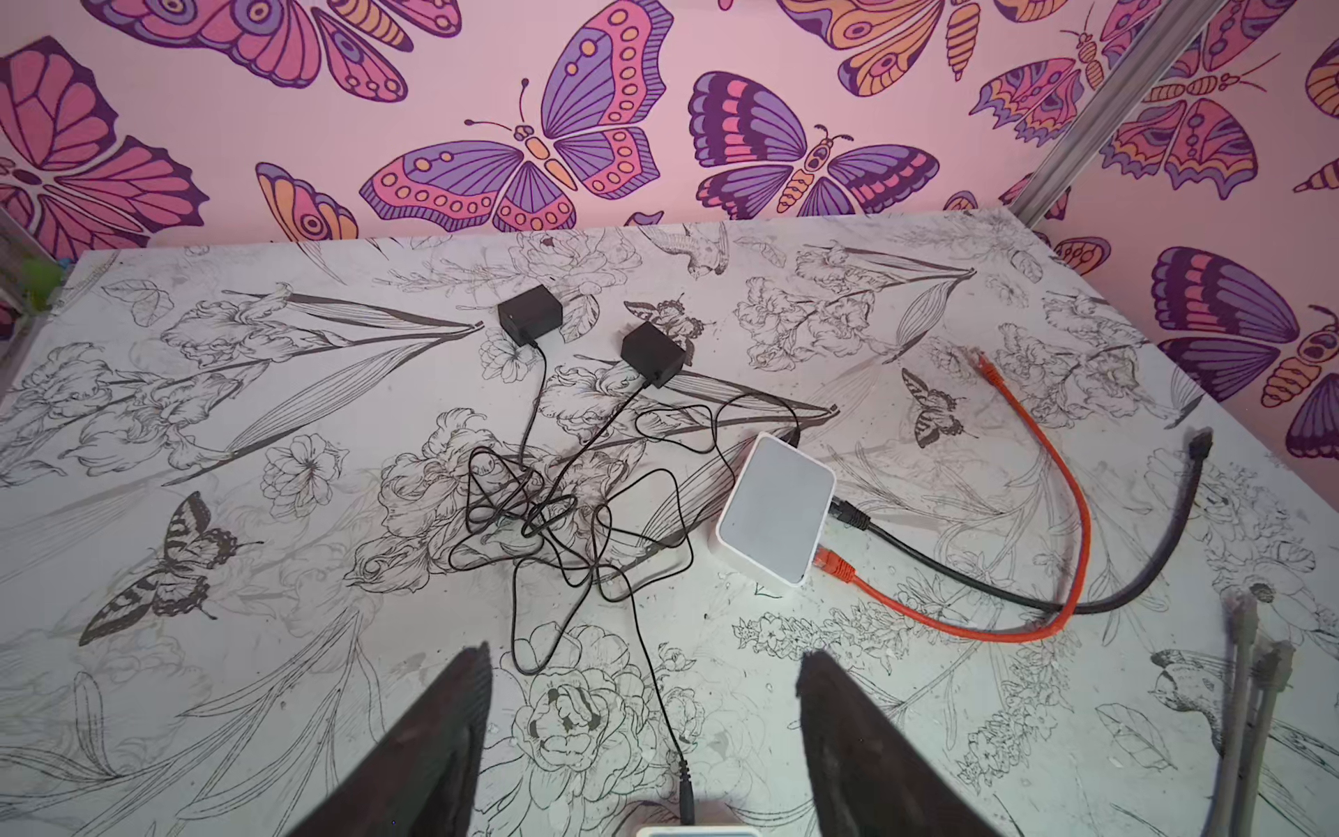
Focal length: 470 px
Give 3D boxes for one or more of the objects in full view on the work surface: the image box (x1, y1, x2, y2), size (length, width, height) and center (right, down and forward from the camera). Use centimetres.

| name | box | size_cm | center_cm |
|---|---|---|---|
| black power adapter | [621, 322, 686, 388] | [5.2, 3.5, 2.6] | [-1.6, -5.0, 42.7] |
| black power adapter | [497, 285, 563, 346] | [5.1, 3.7, 2.6] | [-12.7, -8.4, 42.7] |

